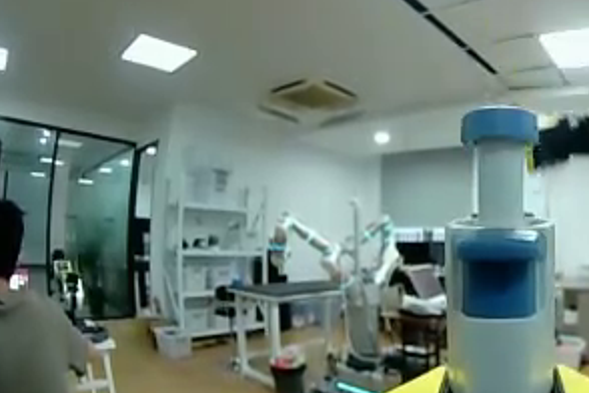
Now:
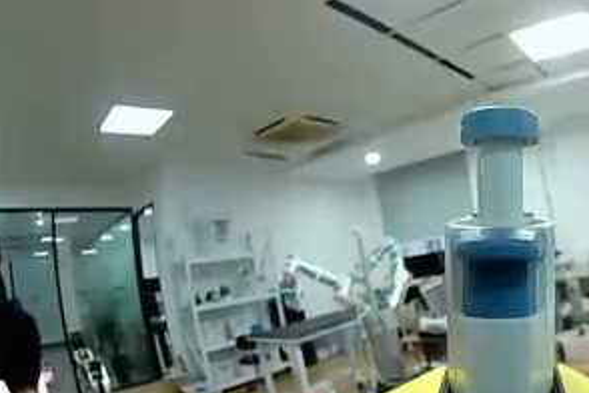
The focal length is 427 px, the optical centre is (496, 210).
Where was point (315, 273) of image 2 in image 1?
[307, 234]
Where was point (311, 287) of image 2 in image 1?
[300, 248]
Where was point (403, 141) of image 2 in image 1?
[416, 125]
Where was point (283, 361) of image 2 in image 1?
[258, 321]
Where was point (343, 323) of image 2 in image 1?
[325, 291]
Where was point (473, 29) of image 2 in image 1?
[505, 24]
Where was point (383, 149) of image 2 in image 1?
[394, 130]
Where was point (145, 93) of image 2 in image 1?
[173, 27]
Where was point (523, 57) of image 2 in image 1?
[549, 61]
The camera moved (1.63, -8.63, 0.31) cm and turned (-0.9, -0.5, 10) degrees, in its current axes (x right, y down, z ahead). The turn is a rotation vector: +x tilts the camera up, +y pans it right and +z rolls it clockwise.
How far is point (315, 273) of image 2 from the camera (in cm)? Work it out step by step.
Match in image 1: (307, 234)
Lens distortion: too large to triangulate
Depth by eye ~ 266.5 cm
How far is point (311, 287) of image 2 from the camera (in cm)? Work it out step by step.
Match in image 1: (300, 248)
Lens distortion: too large to triangulate
Depth by eye ~ 512.3 cm
